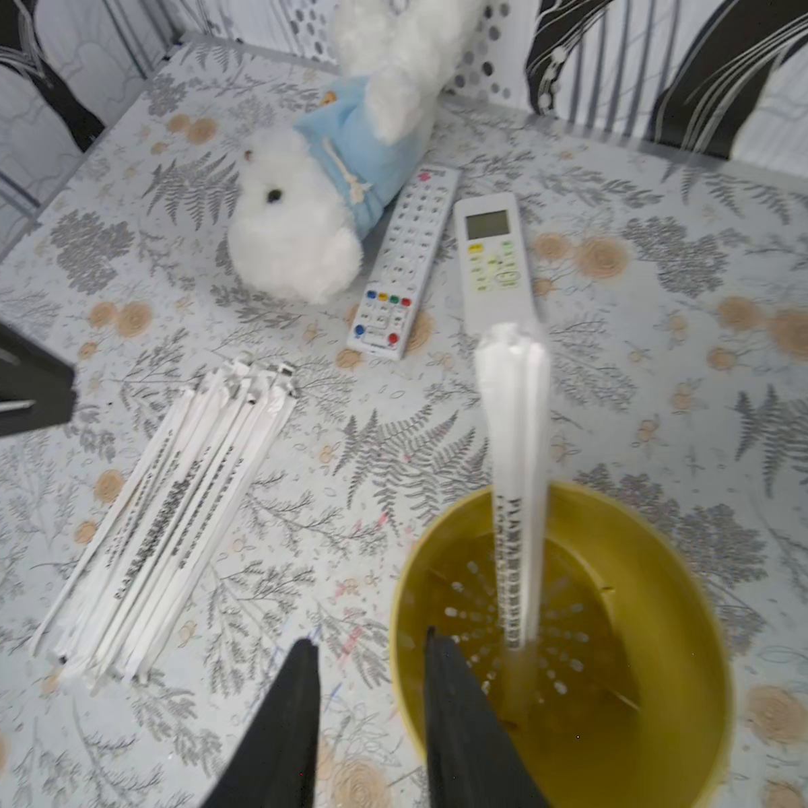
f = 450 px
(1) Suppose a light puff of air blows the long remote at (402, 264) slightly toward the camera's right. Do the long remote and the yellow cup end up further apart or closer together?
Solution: closer together
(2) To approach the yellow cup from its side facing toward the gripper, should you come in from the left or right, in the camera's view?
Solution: left
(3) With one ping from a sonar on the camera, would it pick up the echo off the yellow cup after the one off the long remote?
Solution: no
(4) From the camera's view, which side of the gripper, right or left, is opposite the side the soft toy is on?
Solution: right
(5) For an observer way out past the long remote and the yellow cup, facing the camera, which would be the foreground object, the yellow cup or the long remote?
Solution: the long remote
